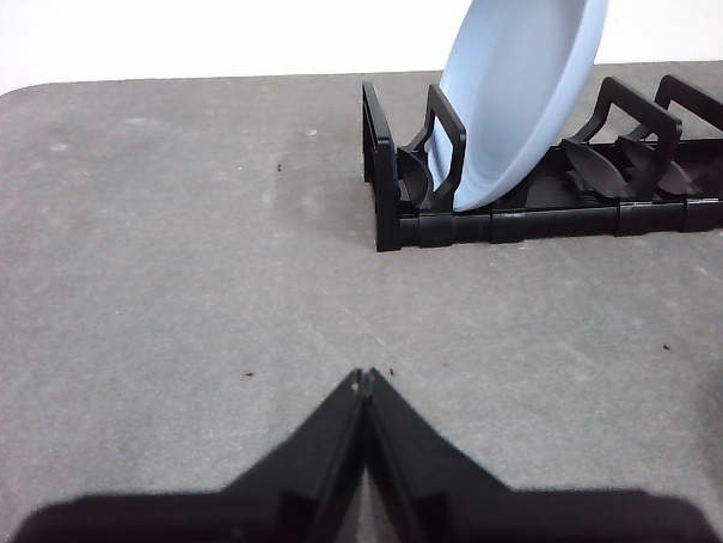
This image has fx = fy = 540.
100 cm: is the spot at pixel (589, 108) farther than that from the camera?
No
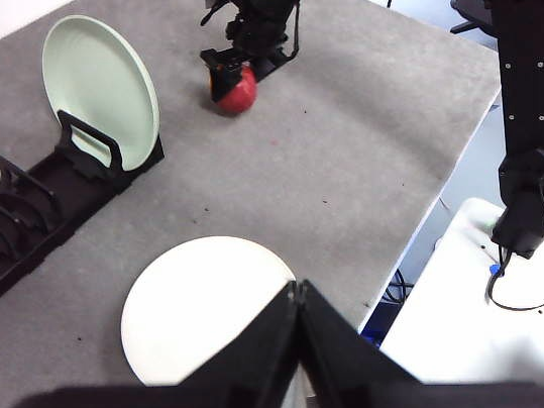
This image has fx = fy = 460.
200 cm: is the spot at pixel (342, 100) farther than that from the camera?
No
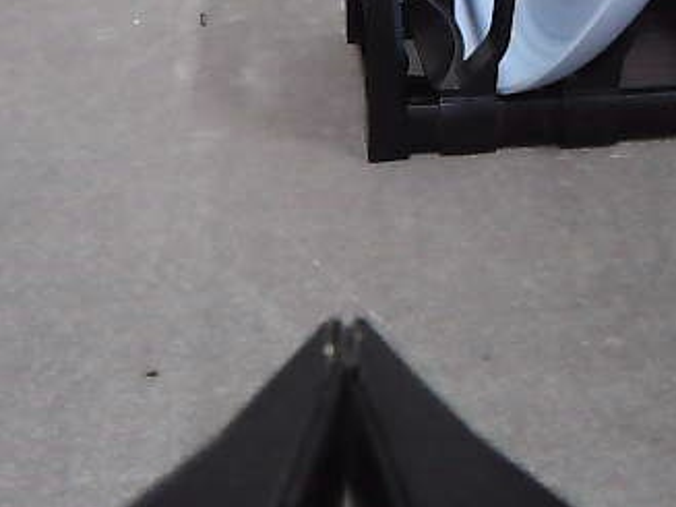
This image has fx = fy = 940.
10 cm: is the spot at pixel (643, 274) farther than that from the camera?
Yes
